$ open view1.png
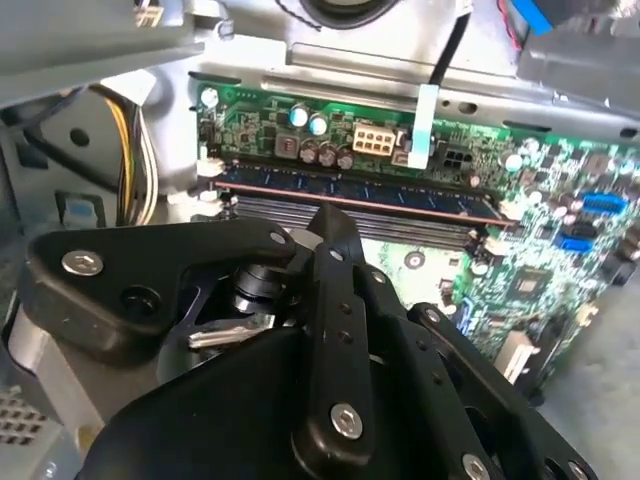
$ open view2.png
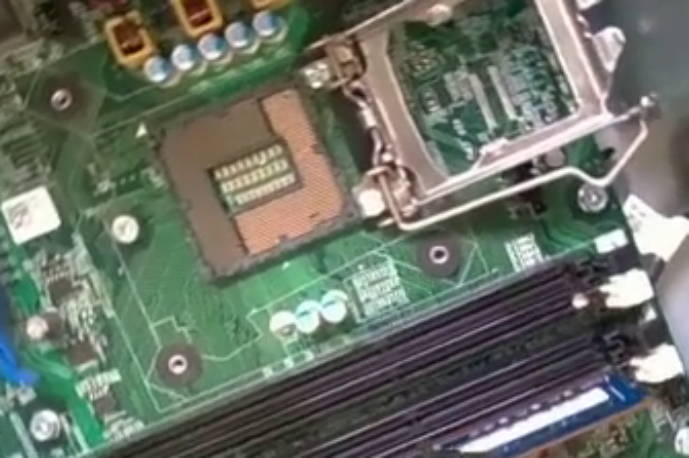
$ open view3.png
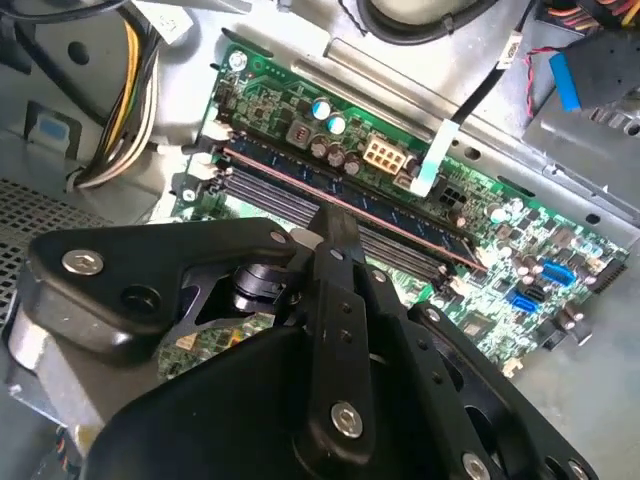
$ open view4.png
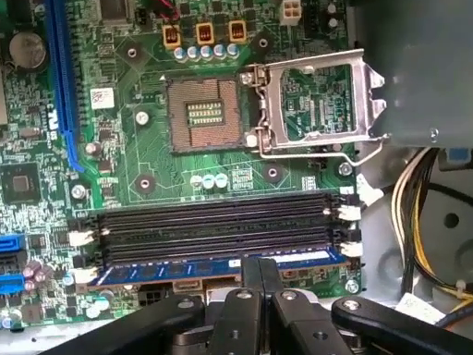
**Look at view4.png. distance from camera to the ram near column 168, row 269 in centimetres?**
20.0 cm.

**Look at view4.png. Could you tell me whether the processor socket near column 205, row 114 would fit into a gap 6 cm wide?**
Yes.

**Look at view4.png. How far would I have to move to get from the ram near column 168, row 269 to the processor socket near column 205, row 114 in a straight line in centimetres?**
9.0 cm.

